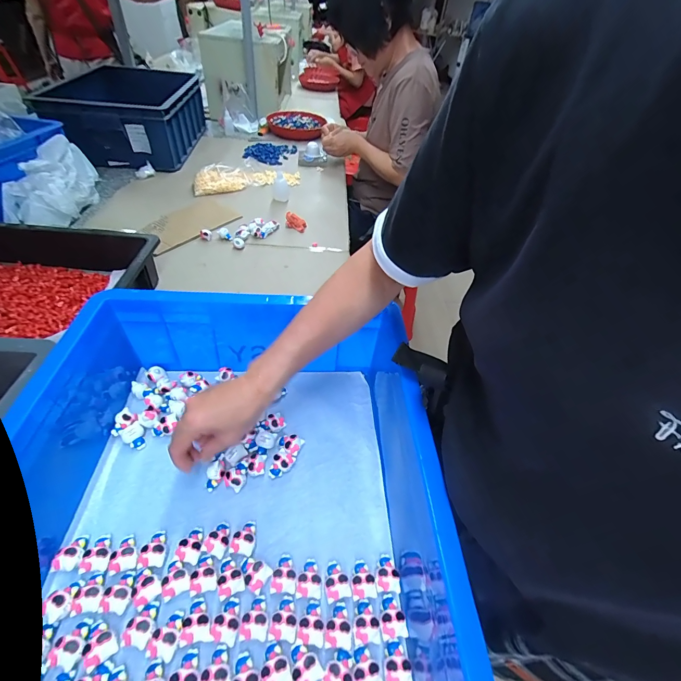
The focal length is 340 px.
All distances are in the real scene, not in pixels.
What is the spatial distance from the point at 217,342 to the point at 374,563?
1.255 ft

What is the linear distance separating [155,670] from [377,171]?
47.82 inches

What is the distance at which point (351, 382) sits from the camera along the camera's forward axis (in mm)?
545

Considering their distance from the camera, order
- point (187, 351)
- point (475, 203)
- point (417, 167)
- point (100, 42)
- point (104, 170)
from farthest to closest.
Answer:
point (100, 42), point (104, 170), point (187, 351), point (417, 167), point (475, 203)

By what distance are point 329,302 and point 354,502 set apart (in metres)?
0.248

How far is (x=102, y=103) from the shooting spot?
0.887 metres

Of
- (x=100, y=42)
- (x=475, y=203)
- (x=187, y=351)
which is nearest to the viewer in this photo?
(x=475, y=203)

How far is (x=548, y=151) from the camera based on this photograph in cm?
16.4

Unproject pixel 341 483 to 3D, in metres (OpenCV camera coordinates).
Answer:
(0.002, 0.183, 0.435)

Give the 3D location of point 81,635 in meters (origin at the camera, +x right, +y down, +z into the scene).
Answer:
(-0.235, 0.268, 0.308)

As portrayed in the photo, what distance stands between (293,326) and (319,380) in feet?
0.581

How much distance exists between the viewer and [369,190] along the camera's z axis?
1.154 m

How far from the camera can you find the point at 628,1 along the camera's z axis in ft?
0.428

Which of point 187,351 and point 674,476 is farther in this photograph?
point 187,351

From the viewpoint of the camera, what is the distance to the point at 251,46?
4.074 ft

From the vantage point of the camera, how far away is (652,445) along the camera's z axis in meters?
0.155

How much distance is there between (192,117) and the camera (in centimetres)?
114.6

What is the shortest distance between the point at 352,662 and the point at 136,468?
12.69 inches

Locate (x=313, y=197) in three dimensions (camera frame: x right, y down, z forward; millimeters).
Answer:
(-81, -427, 1011)

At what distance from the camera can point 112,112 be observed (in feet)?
2.963

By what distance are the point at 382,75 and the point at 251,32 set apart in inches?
23.44

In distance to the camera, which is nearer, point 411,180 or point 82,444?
point 411,180
